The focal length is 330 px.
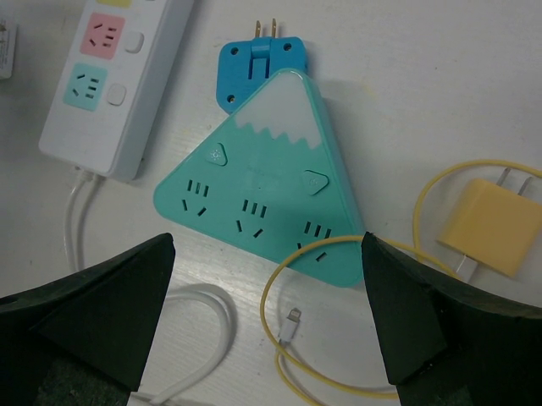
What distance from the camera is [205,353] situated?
9.64 inches

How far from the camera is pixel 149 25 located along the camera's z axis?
24.6cm

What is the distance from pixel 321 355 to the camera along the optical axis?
0.224m

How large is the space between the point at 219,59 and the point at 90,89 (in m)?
0.104

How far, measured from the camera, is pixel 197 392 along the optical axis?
0.800 feet

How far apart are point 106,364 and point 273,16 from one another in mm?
251

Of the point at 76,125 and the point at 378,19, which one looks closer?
the point at 378,19

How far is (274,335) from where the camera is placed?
233 millimetres

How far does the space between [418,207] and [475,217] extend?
0.030 metres

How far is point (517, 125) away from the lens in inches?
8.07

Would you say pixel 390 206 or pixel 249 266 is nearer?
pixel 390 206

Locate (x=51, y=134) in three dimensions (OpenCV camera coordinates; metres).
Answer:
(-0.179, -0.053, 0.260)

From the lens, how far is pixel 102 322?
0.295 ft

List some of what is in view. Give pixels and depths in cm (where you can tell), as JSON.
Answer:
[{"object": "blue two-pin plug", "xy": [262, 63], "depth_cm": 23.6}, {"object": "thin yellow cable", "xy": [334, 239]}, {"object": "yellow charger plug", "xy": [490, 223], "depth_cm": 18.2}, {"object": "teal triangular socket block", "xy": [255, 194], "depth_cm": 20.7}, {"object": "small connector", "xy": [292, 321], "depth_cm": 22.6}]

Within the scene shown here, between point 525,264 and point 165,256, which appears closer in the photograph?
point 165,256

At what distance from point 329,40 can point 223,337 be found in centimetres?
22.8

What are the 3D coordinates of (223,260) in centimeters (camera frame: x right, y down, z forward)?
(-4.0, 4.4, 24.7)

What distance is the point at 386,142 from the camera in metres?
0.224
